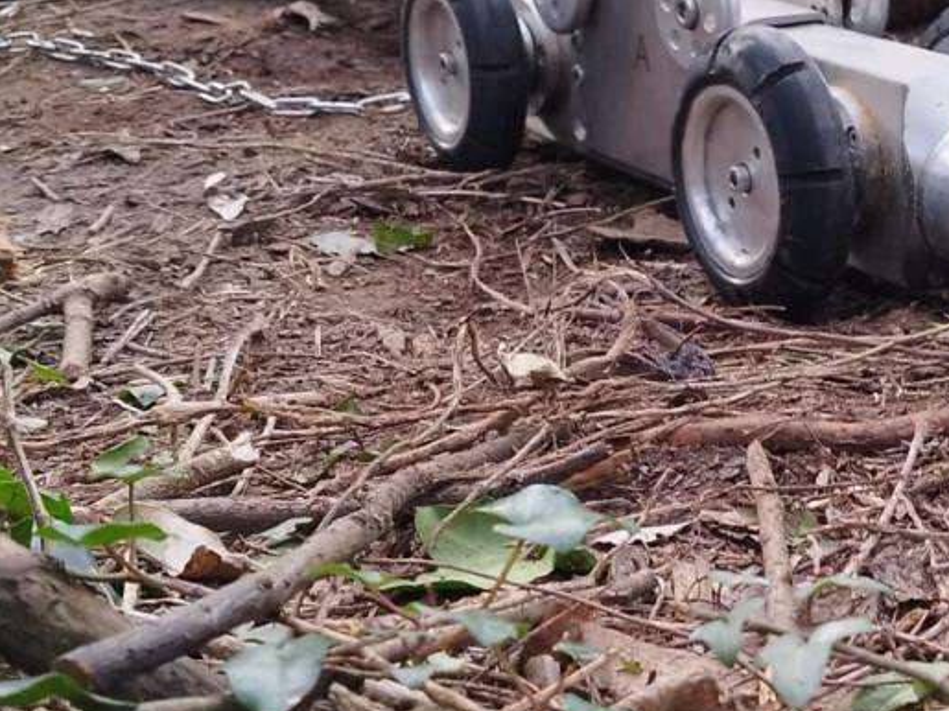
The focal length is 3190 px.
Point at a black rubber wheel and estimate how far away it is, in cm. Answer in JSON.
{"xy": [767, 174], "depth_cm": 195.9}
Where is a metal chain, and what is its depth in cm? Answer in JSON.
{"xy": [144, 67], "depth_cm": 254.7}
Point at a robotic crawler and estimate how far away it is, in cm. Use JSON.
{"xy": [944, 159], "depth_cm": 195.2}
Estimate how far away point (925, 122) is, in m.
1.970
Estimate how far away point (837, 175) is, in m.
1.937
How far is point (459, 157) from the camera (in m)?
2.265
